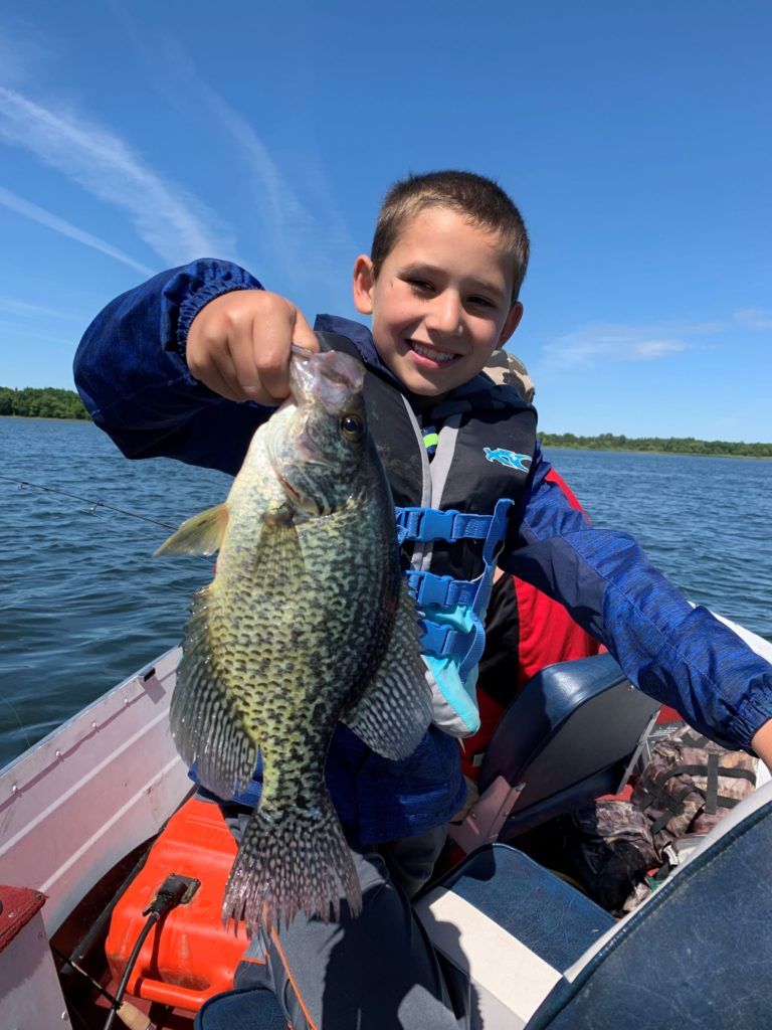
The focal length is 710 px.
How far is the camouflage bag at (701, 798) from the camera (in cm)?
92.9
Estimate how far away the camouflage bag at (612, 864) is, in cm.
88.1
